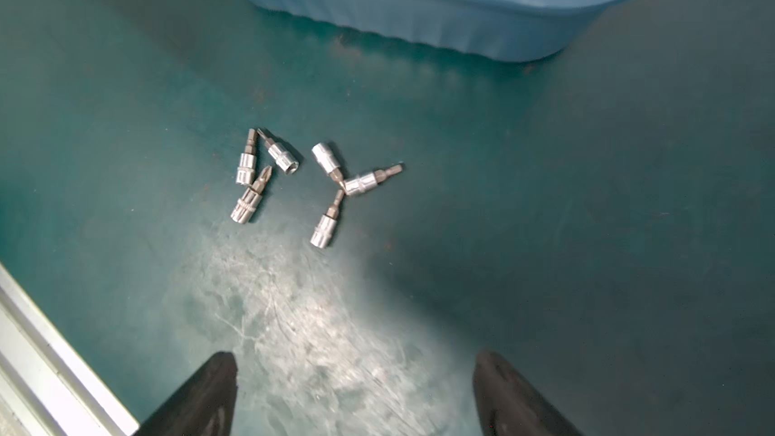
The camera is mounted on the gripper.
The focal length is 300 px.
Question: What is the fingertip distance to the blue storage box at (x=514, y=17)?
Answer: ~14.4 centimetres

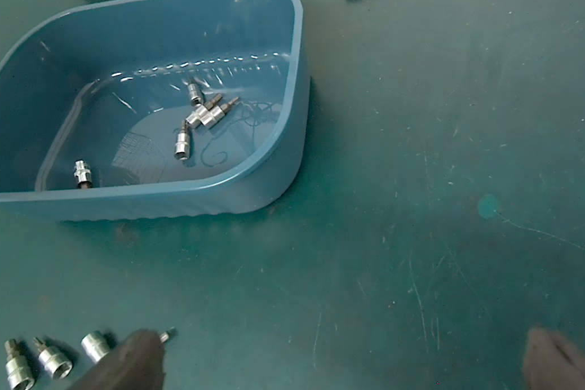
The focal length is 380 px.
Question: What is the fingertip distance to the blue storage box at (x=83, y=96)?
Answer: ~36.1 centimetres

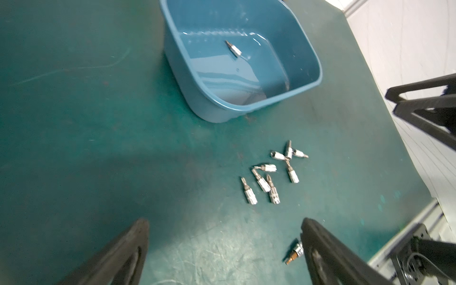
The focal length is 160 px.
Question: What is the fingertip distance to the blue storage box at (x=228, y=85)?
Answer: ~18.9 centimetres

